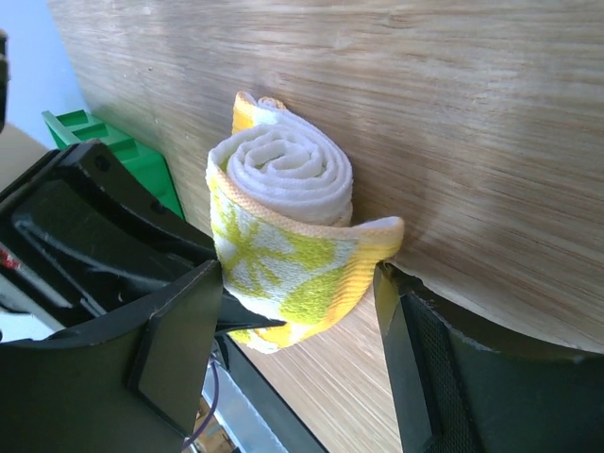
How far is the yellow-print towel at [298, 266] from where the fingertips are, in millimeters?
20 mm.
